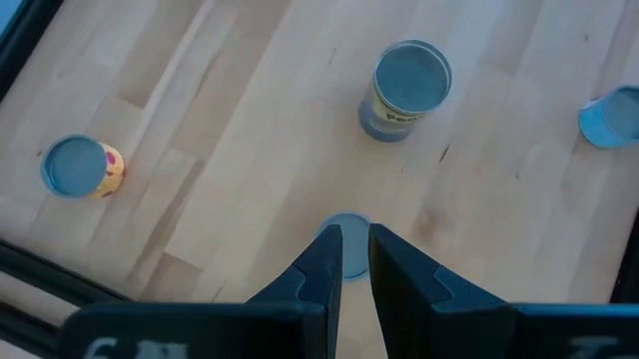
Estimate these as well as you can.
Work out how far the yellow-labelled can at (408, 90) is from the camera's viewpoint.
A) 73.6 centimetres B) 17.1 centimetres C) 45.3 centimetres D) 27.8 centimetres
D
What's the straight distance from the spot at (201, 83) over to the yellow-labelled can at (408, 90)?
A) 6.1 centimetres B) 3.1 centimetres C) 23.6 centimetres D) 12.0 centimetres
C
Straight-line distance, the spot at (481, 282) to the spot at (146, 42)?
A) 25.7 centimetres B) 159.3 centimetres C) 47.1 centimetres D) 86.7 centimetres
C
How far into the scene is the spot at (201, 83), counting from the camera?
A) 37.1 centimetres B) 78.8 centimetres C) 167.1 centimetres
A
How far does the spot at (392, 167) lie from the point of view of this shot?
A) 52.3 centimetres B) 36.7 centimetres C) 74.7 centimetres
B
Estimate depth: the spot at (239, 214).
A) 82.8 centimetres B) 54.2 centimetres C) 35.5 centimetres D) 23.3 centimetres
C
